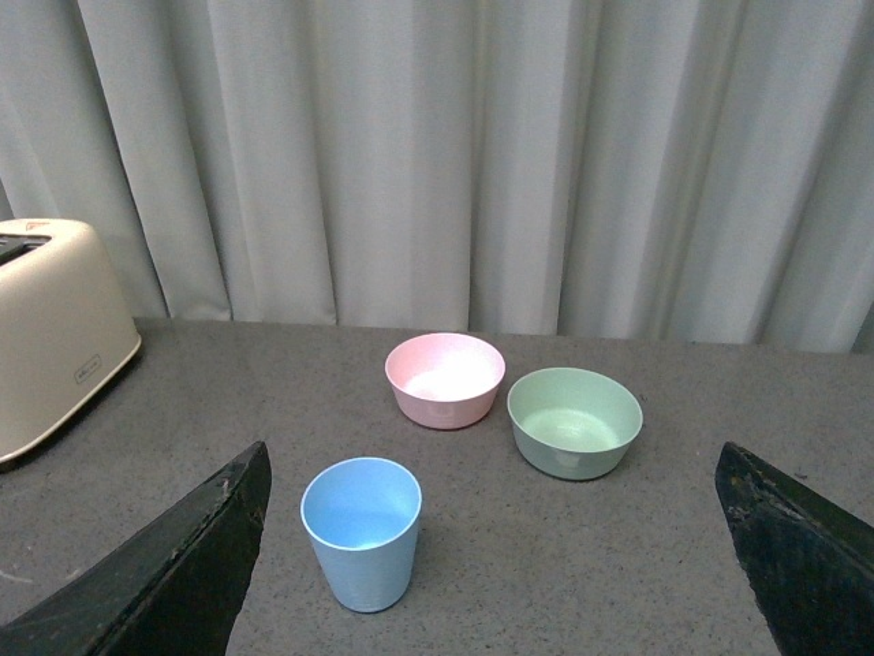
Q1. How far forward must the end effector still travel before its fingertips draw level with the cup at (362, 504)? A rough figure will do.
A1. 21 cm or so.

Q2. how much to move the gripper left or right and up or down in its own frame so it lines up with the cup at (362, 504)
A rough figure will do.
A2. Go 6 cm to the left and 24 cm down.

